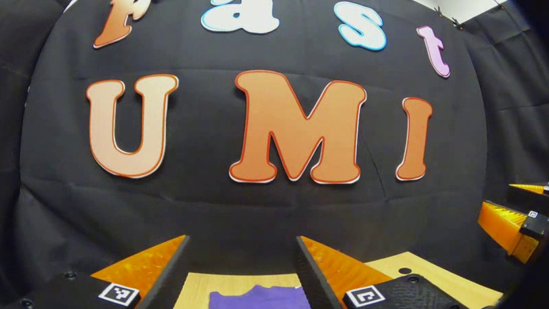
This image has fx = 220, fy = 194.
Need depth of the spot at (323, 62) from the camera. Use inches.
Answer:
10.6 inches
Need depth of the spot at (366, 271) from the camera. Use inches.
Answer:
3.5 inches
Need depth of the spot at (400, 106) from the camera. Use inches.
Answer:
11.9 inches
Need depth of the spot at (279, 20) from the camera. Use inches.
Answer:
10.0 inches
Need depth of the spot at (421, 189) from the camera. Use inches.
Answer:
12.8 inches
